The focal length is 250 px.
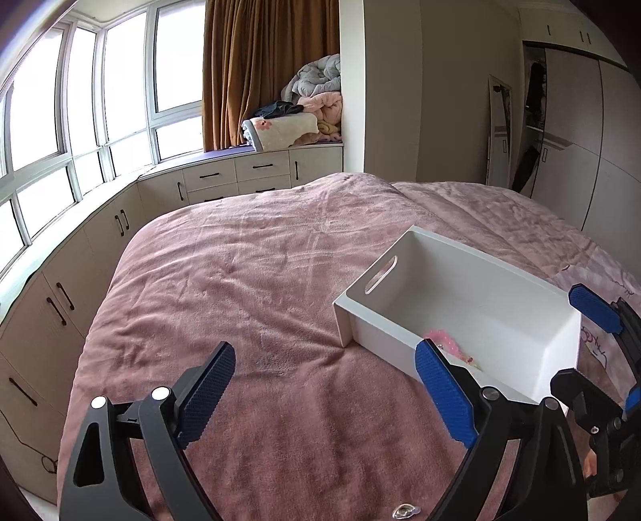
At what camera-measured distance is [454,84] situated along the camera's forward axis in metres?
1.157

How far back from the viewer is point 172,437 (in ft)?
0.161

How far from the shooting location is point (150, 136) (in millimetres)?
1469

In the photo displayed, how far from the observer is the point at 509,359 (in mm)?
263

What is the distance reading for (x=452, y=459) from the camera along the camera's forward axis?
0.617ft

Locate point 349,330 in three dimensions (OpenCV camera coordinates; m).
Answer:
(0.035, 0.070, 0.321)

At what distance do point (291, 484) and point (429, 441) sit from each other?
0.156 meters

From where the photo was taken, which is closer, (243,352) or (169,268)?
(243,352)

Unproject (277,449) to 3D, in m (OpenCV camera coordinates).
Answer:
(-0.048, 0.183, 0.211)

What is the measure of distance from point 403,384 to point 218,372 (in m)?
0.252

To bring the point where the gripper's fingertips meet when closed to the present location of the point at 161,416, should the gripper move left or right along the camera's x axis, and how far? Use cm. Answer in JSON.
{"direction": "left", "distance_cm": 5.1}

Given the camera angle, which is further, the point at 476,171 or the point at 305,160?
the point at 476,171

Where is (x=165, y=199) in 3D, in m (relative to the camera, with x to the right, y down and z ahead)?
(-1.052, -0.516, 1.344)

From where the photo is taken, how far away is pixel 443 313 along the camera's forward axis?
34.7cm

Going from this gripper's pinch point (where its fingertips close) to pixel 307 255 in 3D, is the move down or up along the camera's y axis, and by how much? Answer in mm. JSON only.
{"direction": "up", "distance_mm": 77}

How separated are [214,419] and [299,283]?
0.253 meters

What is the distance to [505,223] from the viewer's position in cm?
65.0

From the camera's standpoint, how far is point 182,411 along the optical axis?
6.1cm

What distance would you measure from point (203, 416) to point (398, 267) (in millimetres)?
334

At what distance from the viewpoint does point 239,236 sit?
1.742 ft

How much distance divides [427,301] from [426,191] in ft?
1.908

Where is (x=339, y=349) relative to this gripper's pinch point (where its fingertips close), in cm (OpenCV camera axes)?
(2.4, 6.5, 19.9)

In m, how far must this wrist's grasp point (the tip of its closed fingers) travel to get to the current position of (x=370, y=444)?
0.179

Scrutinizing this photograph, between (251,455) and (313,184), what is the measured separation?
2.355 ft

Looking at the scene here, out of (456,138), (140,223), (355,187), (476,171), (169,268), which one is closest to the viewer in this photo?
(169,268)

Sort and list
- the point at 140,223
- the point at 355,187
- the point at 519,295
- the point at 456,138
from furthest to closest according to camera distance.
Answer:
the point at 456,138 → the point at 140,223 → the point at 355,187 → the point at 519,295

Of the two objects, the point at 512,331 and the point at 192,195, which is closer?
the point at 512,331
